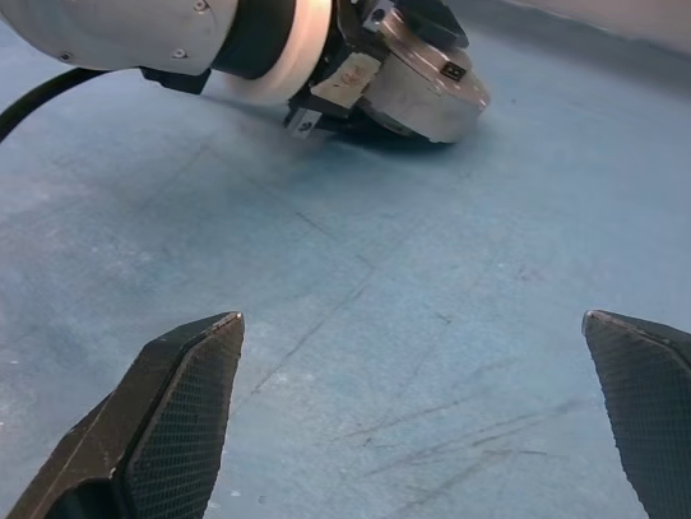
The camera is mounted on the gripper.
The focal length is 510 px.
Question: How much distance separates the camera from the spot at (263,36)? (in centimetres)
Answer: 19.4

Question: The spot at (519,310) nearer to the lens than the spot at (28,415)? Write 1 for yes and 0 for no.
Answer: 0

Question: What distance separates the spot at (420,253) from the camera? (in centimetres)
Answer: 21.4

Question: Tell me the distance from the camera to the spot at (56,415). (in centimetres)
Answer: 14.5

Question: Which of the spot at (45,235) and the spot at (55,41) is at the front, depth-wise?
Answer: spot at (55,41)

Question: how far the spot at (55,41) from the spot at (45,235)
(in centimetres)
Answer: 7.6

